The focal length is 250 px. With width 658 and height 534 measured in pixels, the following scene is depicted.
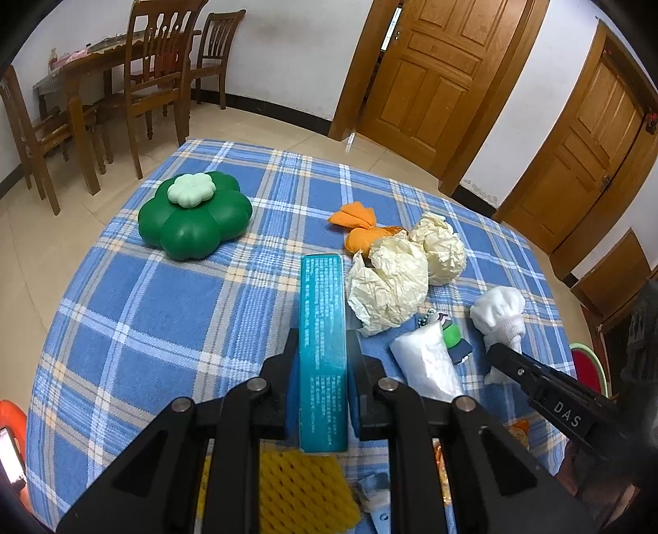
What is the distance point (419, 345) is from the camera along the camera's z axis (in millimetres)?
146

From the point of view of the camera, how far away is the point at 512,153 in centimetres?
117.1

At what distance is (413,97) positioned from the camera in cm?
145.2

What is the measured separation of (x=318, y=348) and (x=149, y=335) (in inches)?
4.46

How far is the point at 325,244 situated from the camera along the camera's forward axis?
0.212m

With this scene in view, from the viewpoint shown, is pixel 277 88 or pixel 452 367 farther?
pixel 277 88

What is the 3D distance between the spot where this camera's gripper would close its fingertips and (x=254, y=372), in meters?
0.049

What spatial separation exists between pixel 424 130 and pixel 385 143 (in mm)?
350

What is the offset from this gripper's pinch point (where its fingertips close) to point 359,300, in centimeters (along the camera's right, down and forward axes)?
(2.0, -1.7, 2.4)

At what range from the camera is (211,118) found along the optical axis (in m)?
1.539

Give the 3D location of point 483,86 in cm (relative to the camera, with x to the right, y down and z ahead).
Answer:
(103.9, -123.2, 108.9)

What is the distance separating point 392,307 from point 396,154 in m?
1.953

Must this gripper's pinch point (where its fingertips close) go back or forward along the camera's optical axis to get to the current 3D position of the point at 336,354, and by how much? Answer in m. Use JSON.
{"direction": "back", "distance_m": 0.033}

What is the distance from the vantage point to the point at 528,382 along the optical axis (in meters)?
0.113

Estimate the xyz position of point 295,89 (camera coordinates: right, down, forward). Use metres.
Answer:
(-0.222, -1.326, 1.490)

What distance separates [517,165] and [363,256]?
1734 mm

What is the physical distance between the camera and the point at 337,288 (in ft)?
0.367

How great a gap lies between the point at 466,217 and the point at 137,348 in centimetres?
39.5

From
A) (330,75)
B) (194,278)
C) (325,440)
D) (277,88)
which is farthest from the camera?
(277,88)

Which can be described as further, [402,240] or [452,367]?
[402,240]

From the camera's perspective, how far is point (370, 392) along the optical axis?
0.243 ft

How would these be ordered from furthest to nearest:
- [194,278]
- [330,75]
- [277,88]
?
[277,88] → [330,75] → [194,278]

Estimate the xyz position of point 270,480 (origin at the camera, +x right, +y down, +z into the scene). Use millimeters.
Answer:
(-27, 102, 90)

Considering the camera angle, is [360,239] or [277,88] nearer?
[360,239]

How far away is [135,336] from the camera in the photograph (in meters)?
0.124

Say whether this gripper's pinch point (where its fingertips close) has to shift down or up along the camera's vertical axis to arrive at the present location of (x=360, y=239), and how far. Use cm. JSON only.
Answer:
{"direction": "up", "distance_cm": 6.1}

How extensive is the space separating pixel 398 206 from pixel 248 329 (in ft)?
0.706
